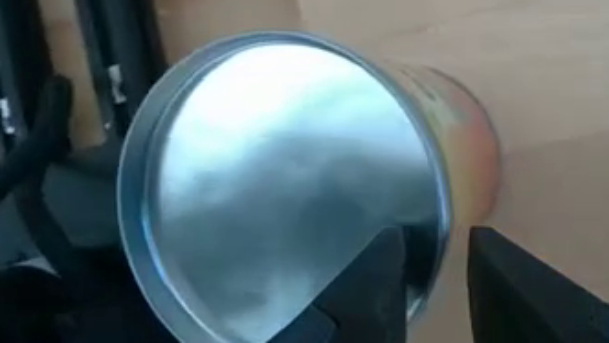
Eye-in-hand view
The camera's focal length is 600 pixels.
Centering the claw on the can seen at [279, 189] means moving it 30 mm left and 5 mm up.
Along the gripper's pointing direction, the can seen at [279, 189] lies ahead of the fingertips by 18 mm.
